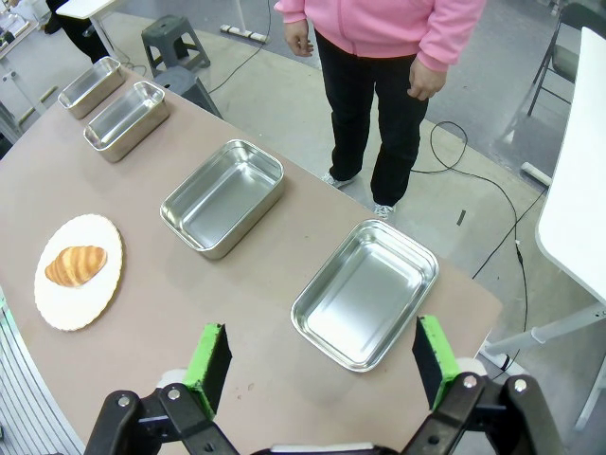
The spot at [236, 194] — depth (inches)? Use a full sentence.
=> Judging by eye, the spot at [236, 194] is 22.2 in from the camera.
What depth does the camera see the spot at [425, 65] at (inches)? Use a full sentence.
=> The estimated depth of the spot at [425, 65] from the camera is 27.1 in.
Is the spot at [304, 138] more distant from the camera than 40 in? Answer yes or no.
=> Yes
